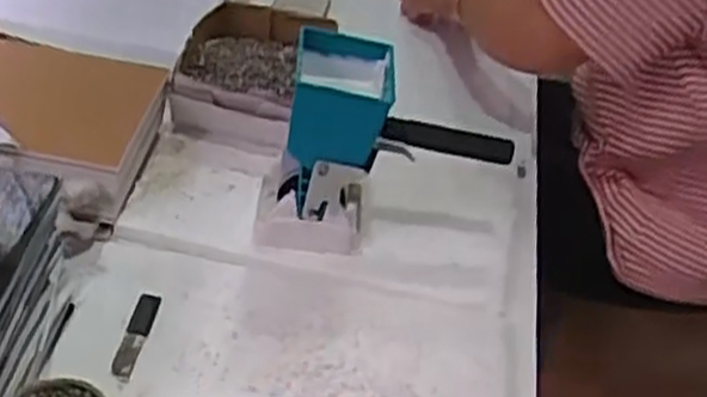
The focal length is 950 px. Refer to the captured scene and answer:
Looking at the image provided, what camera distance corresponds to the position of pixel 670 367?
133.1 centimetres

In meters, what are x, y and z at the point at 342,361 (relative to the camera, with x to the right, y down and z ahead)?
(-0.010, 0.147, 0.854)

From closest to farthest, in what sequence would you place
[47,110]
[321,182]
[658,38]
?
[321,182], [658,38], [47,110]

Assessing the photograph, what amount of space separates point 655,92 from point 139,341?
0.659m

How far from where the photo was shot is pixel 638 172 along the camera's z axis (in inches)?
48.08

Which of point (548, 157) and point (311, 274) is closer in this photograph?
point (311, 274)

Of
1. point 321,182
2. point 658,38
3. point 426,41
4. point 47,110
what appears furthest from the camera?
point 426,41

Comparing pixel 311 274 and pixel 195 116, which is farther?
pixel 195 116

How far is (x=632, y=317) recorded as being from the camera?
1321mm

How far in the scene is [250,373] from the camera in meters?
0.818

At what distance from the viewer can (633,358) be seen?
1311 mm

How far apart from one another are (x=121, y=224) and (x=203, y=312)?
6.79 inches

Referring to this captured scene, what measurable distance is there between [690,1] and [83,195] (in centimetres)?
66.6

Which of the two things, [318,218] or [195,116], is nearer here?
[318,218]

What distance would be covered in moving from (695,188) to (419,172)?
0.353 metres

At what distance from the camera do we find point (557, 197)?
1.328m

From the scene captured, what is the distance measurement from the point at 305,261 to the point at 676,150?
470 millimetres

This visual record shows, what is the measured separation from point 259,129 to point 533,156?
336mm

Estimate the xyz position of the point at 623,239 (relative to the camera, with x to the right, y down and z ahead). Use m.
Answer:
(0.323, 0.050, 1.160)

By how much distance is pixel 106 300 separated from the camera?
88.9cm

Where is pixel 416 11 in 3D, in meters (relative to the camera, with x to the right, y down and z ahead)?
(0.089, -0.266, 1.385)

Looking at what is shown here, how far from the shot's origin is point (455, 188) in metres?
1.025

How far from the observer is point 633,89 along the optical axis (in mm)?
1143
